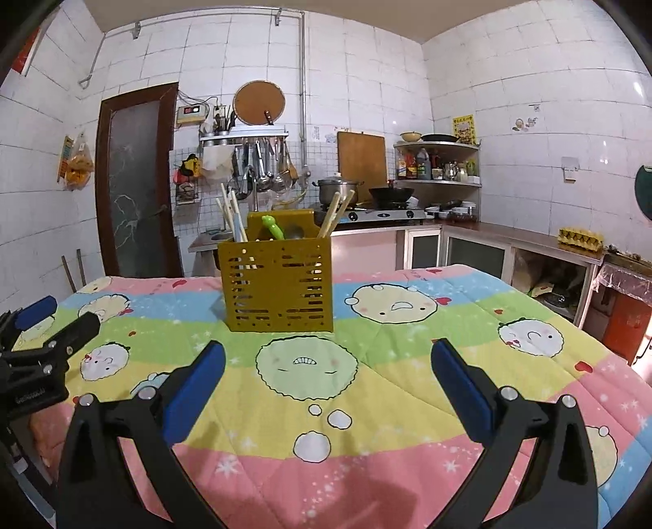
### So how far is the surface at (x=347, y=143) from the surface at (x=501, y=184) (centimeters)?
They're about 126.7 cm apart.

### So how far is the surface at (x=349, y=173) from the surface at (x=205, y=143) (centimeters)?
They're about 106.9 cm apart.

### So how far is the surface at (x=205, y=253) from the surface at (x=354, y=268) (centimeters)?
They're about 83.1 cm apart.

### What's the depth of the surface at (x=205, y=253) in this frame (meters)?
Approximately 1.191 m.

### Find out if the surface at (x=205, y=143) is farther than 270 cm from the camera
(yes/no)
no

